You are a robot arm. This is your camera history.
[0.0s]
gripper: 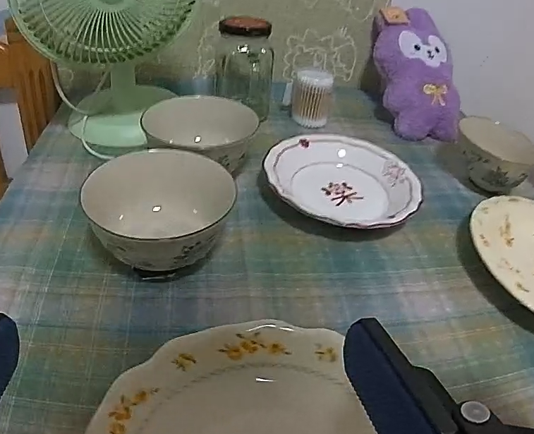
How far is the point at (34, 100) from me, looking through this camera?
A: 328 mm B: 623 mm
B: 623 mm
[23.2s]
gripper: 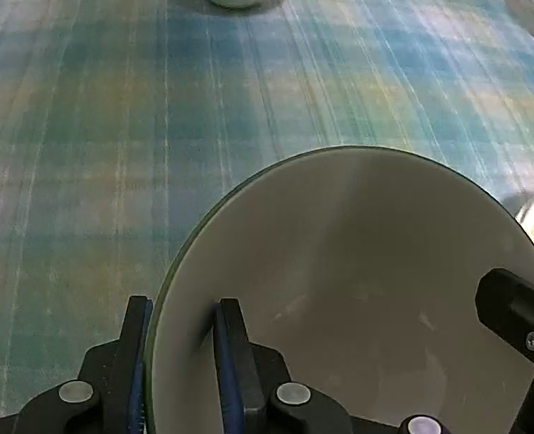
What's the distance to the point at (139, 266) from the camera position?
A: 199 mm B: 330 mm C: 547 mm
A: 199 mm
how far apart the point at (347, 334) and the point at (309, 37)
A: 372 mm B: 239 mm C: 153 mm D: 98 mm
B: 239 mm
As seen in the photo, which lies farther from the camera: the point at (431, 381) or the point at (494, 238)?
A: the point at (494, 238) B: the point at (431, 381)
B: the point at (431, 381)
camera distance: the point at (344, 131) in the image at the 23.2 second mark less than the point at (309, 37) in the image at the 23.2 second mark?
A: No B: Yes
B: Yes
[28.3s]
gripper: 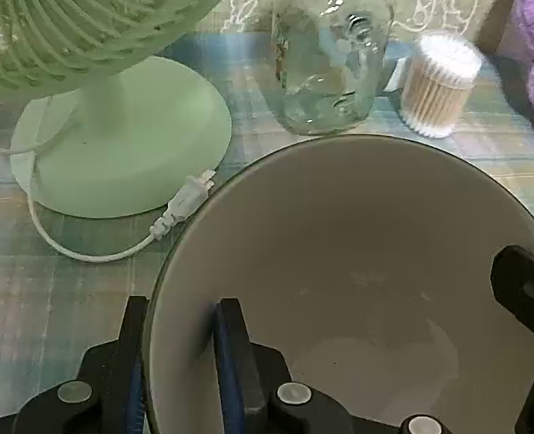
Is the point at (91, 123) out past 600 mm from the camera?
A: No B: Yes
A: No
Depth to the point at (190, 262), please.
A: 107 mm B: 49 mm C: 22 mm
A: 107 mm
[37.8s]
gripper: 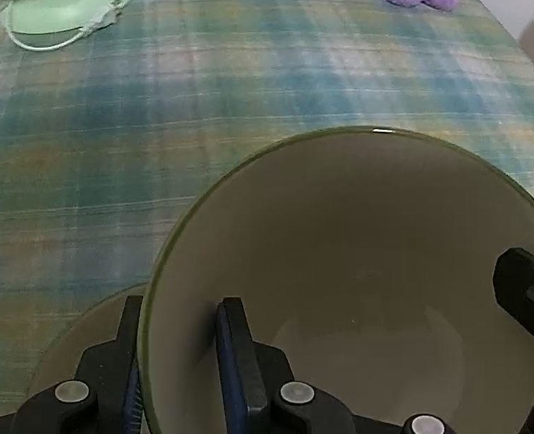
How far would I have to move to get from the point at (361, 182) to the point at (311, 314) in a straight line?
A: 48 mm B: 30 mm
A: 48 mm
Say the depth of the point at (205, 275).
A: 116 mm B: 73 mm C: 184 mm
A: 116 mm
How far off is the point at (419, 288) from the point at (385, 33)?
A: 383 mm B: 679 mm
A: 383 mm
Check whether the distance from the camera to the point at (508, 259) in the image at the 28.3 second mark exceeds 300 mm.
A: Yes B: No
B: No
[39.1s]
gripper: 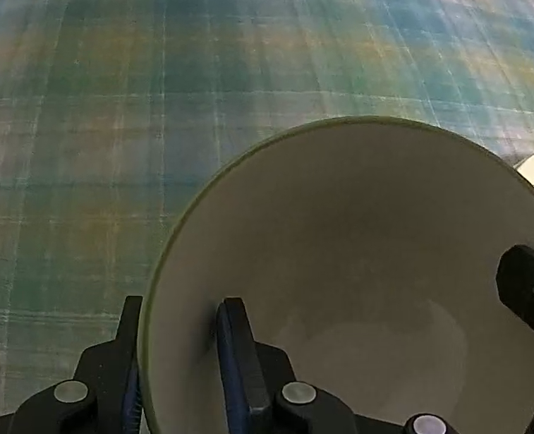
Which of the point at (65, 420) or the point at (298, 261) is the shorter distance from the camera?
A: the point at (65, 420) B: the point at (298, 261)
A: the point at (65, 420)
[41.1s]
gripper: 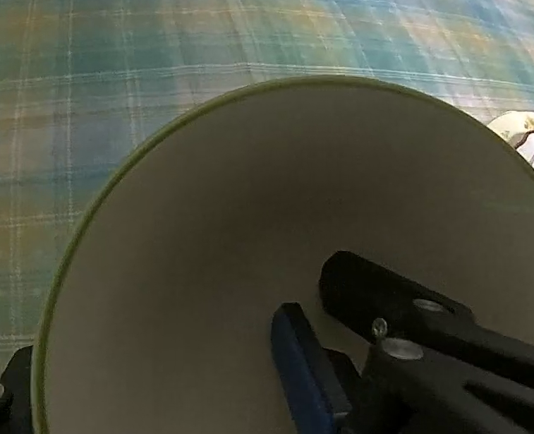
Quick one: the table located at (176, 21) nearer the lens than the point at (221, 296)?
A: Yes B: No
B: No
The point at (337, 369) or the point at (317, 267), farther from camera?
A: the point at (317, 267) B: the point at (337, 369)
A: the point at (317, 267)
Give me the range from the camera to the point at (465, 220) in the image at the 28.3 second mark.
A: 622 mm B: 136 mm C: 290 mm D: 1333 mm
B: 136 mm
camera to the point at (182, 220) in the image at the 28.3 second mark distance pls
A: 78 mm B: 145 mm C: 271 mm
C: 271 mm
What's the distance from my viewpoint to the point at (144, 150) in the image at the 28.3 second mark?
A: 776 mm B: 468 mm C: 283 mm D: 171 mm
C: 283 mm
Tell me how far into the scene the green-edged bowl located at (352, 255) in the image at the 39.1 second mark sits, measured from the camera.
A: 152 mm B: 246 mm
A: 152 mm
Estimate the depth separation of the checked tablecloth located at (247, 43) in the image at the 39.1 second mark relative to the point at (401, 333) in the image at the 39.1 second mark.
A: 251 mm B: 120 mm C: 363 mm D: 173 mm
B: 120 mm
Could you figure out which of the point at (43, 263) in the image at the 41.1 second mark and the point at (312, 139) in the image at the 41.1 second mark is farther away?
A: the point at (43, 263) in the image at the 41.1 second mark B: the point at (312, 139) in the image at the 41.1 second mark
A: the point at (43, 263) in the image at the 41.1 second mark
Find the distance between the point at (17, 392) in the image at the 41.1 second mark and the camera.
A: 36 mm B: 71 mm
B: 71 mm
